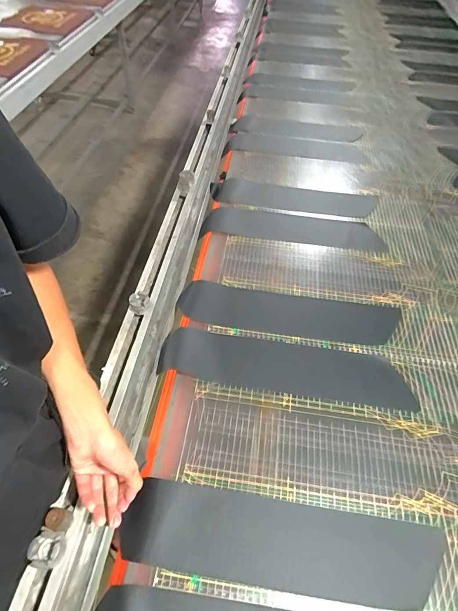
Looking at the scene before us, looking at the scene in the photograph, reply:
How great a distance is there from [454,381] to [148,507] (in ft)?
1.910

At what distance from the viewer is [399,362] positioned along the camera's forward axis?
26.13 inches

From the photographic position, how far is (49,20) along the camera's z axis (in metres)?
1.717

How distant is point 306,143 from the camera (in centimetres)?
113.6

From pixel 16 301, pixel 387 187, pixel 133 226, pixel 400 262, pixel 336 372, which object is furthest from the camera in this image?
pixel 133 226

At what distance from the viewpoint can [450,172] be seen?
110.5 cm

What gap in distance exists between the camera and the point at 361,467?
54.9cm

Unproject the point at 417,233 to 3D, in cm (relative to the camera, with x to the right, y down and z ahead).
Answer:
(50.3, -19.2, 91.4)

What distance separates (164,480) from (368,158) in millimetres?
1106

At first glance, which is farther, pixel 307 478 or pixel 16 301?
pixel 307 478

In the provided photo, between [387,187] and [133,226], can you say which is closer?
[387,187]

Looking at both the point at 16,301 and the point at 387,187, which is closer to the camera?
the point at 16,301

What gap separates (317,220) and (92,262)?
1289mm

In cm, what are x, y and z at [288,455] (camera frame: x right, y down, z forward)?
(9.7, 24.3, 55.5)

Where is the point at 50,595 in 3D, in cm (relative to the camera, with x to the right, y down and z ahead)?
(-21.9, 35.7, 42.2)

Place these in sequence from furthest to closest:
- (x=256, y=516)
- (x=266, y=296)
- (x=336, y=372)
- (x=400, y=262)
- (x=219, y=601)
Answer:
(x=400, y=262), (x=266, y=296), (x=336, y=372), (x=256, y=516), (x=219, y=601)

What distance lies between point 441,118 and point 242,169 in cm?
98.9

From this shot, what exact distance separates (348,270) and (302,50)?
165.5 centimetres

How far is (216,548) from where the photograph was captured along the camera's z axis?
0.475 m

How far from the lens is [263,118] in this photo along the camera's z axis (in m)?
1.232

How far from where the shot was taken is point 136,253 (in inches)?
72.00

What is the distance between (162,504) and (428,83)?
2113 millimetres

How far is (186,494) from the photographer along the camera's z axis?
512mm
